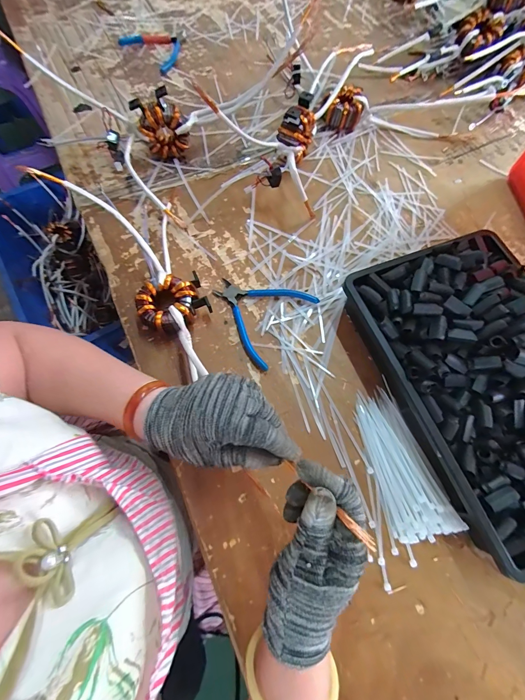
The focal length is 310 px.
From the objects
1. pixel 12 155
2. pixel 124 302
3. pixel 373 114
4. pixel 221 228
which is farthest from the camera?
pixel 12 155

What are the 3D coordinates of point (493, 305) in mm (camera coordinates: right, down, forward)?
(274, -53, 367)

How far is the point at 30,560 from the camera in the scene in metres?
0.203

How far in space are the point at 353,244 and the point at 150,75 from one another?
0.587m

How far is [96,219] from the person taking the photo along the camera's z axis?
1.671 ft

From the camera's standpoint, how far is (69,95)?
58.5cm

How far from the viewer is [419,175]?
1.872ft

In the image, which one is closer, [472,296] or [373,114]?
[472,296]

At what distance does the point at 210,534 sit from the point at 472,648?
29.8 centimetres

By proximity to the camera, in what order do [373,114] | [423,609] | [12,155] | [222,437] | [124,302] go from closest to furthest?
1. [222,437]
2. [423,609]
3. [124,302]
4. [373,114]
5. [12,155]

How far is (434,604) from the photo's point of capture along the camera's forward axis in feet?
1.113

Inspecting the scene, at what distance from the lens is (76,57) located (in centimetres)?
64.8

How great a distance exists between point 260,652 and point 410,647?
0.191m

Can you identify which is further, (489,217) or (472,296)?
(489,217)

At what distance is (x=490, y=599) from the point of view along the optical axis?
34.0 cm

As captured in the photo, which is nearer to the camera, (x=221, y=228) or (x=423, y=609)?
(x=423, y=609)

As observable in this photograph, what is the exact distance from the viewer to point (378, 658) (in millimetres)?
323

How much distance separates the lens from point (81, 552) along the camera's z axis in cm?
23.6

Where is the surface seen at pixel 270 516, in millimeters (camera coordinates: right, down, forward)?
(9, 195, 367)

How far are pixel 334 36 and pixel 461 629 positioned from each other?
109.6 cm

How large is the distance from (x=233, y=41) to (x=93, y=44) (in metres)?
0.307

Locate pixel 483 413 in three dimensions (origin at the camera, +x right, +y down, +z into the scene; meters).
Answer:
(0.248, 0.072, 0.348)

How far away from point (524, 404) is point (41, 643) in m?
0.463
